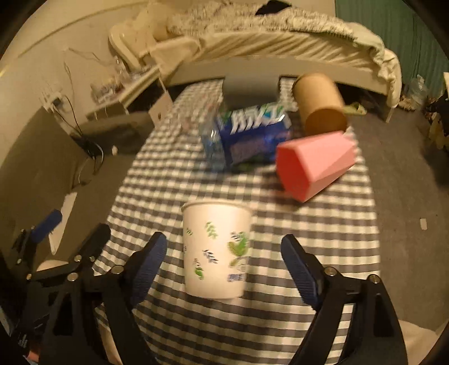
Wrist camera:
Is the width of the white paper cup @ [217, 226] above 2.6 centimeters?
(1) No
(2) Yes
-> 2
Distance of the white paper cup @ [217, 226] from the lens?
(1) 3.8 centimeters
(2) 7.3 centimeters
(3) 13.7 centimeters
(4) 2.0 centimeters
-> 3
